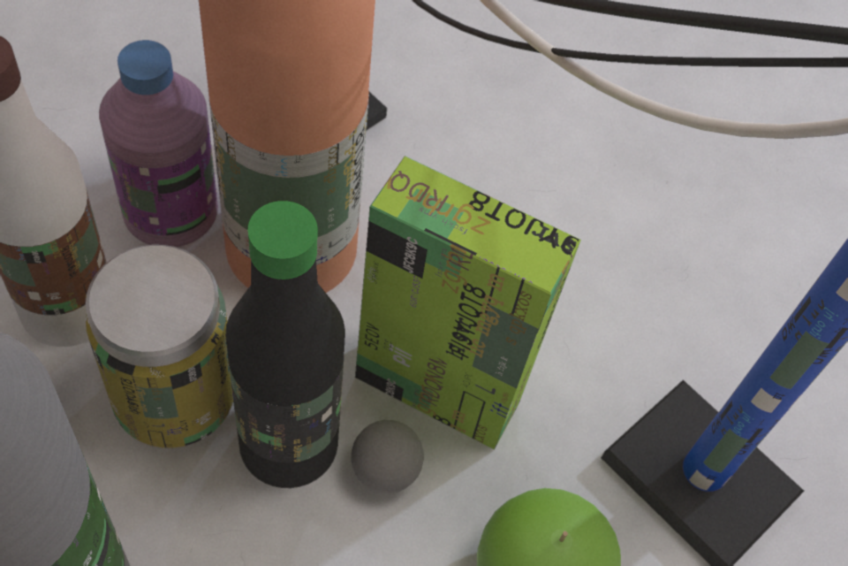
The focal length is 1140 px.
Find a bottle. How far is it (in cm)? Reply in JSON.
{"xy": [285, 353], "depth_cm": 54.2}
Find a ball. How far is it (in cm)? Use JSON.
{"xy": [387, 456], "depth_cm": 64.5}
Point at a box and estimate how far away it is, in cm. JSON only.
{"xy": [456, 299], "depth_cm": 58.2}
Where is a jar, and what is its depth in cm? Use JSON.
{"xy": [161, 344], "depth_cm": 58.2}
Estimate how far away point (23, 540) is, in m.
0.447
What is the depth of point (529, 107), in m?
0.843
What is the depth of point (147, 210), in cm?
71.5
